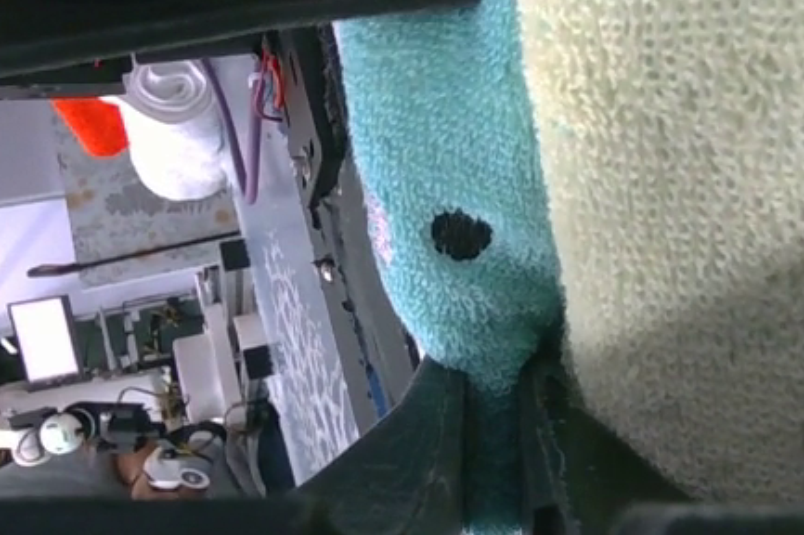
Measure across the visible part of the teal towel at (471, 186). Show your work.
True size: about 2.6 cm
Opposite edges: (368, 202), (541, 176)
Apparent size = sqrt((541 - 368)^2 + (202 - 176)^2) = 175 px
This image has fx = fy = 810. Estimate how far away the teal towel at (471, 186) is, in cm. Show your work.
Depth = focal length * true size / apparent size = 810 * 2.6 / 175 = 12.0 cm
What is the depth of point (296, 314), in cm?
51.6
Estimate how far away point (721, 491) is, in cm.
10.0
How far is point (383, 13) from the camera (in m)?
0.107
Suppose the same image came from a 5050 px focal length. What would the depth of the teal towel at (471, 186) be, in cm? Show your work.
Depth = focal length * true size / apparent size = 5050 * 2.6 / 175 = 75.0 cm
